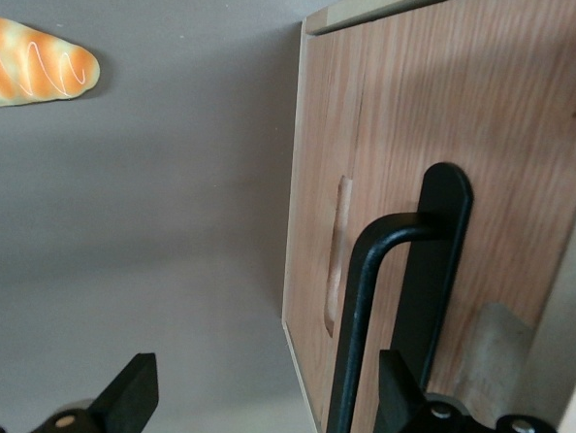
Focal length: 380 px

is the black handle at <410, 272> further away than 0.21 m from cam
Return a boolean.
false

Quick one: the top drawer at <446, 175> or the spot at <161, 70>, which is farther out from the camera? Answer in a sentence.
Comparing how far the spot at <161, 70> and the top drawer at <446, 175> are from the camera, the farther is the spot at <161, 70>.

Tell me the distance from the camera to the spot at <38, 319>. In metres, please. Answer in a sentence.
The camera is separated from the spot at <38, 319> by 0.399 m.

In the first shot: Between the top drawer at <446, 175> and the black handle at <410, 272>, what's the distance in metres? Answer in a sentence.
A straight line from the top drawer at <446, 175> to the black handle at <410, 272> would be 0.048 m long.

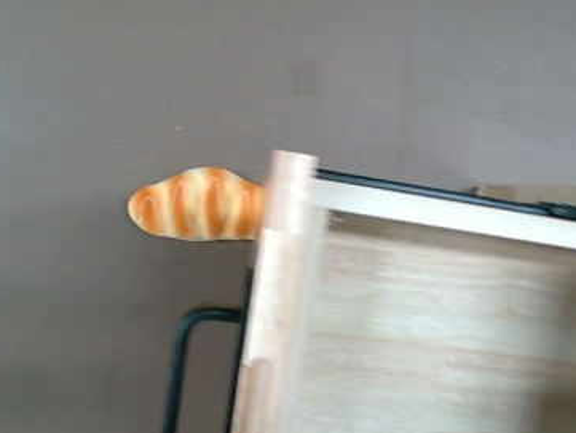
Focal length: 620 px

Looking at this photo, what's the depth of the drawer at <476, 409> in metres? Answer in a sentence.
Seen from the camera, the drawer at <476, 409> lies at a depth of 0.376 m.

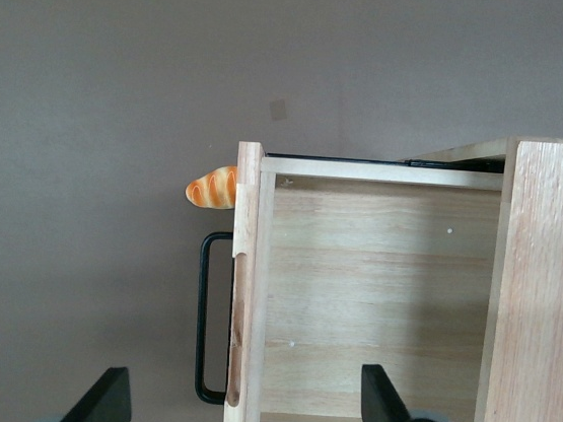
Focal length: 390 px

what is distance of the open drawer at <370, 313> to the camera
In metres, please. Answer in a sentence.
From the viewpoint of this photo, the open drawer at <370, 313> is 0.423 m away.

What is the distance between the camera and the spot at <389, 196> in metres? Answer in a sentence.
Looking through the camera, the spot at <389, 196> is about 0.413 m away.

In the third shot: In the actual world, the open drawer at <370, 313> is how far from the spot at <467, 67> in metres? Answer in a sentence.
The spot at <467, 67> lies at a distance from the open drawer at <370, 313> of about 0.427 m.

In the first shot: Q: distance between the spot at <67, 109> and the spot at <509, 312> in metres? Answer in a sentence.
As the crow flies, the spot at <67, 109> to the spot at <509, 312> is 0.366 m.

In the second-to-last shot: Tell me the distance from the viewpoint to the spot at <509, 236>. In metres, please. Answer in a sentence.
As far as I can tell, the spot at <509, 236> is 0.309 m from the camera.

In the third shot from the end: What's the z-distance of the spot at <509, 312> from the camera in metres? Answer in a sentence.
The depth of the spot at <509, 312> is 0.113 m.

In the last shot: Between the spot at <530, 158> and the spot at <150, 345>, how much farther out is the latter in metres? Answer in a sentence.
Measured from the camera, the spot at <150, 345> sits behind the spot at <530, 158> by 0.331 m.

